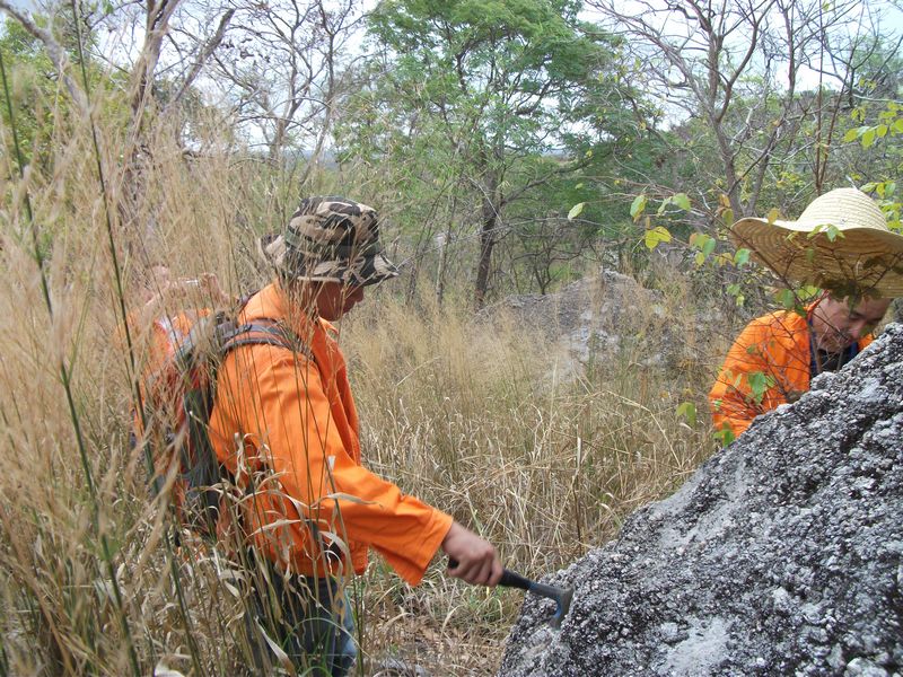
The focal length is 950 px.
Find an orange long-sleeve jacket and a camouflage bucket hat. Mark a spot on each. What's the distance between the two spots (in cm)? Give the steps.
Orange long-sleeve jacket: pixel (312, 456), depth ≈ 216.3 cm
Camouflage bucket hat: pixel (330, 244), depth ≈ 213.9 cm
Difference across the image ≈ 48.1 cm
Depth difference = 216.3 - 213.9 = 2.4 cm
Straight-line distance = sqrt(difference across the image^2 + depth difference^2) = sqrt(48.1^2 + 2.4^2) = 48.2 cm
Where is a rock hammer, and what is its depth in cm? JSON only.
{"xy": [536, 589], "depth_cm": 216.6}
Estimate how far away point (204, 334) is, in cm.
191.7
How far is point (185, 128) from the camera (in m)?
1.990
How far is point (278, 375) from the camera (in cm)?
215.8
